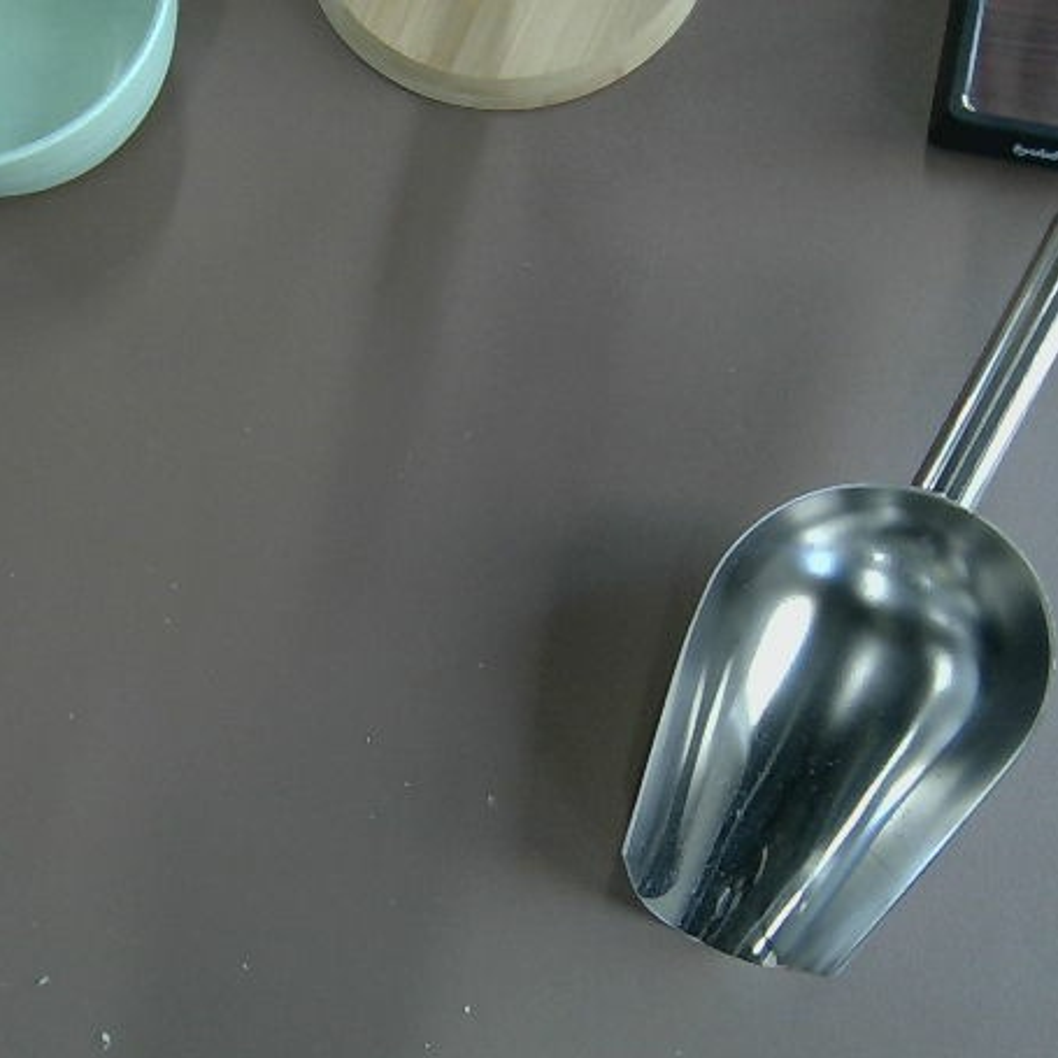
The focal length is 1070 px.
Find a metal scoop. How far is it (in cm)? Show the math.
Position in the image: (861, 675)
Edges: (771, 511), (1050, 651)
Size in pixels = √((1050 − 771)² + (651 − 511)²) = 312 px
Actual size ≈ 8.5 cm
Distance = focal length × actual size / size in pixels = 1070 × 8.5 / 312 = 29.2 cm
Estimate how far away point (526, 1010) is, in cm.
33.0
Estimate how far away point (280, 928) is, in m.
0.339
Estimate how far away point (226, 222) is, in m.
0.382
